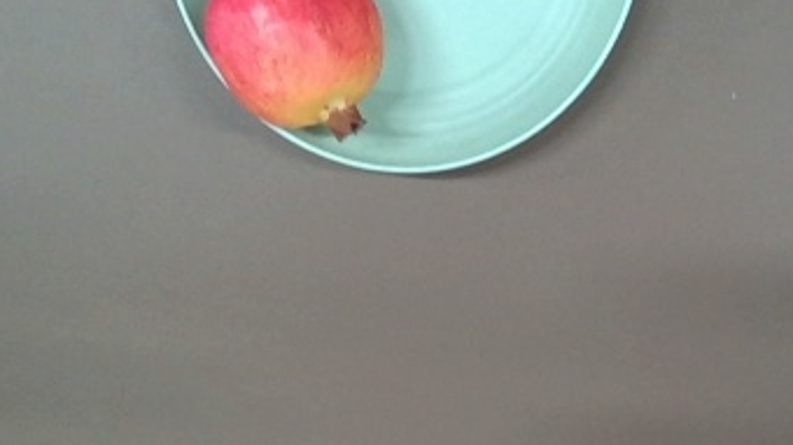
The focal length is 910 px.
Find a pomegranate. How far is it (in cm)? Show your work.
Location: (292, 12)
Edges: (207, 18), (380, 55)
Size in the image = sqrt((380 - 207)^2 + (55 - 18)^2) = 177 px
Actual size ≈ 7.6 cm
Distance from the camera = focal length * actual size / size in the image = 910 * 7.6 / 177 = 39.1 cm
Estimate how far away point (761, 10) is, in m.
0.446
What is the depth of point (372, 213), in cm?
48.2
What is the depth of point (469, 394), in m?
0.504
